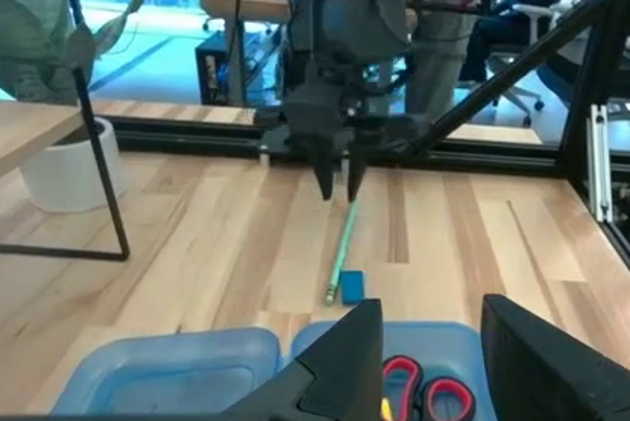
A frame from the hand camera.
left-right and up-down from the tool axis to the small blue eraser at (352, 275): left: 4.2 cm and down: 13.8 cm
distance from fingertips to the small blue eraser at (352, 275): 35.0 cm
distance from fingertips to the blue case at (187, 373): 30.0 cm
